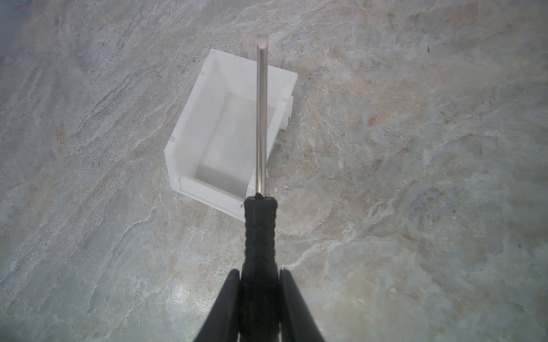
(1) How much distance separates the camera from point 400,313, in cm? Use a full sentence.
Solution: Point 400,313 is at a depth of 23.9 cm.
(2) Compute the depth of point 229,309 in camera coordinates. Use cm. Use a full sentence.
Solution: Relative to the camera, point 229,309 sits at a depth of 6.7 cm.
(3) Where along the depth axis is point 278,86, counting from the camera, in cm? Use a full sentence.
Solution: Looking through the camera, point 278,86 is about 24.1 cm away.
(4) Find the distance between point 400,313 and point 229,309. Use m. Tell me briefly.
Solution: Straight-line distance, point 400,313 to point 229,309: 0.279 m.
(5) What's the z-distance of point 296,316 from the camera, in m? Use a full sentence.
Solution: Measured from the camera, point 296,316 is 0.064 m away.
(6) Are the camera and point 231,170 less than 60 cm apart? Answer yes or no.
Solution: Yes.
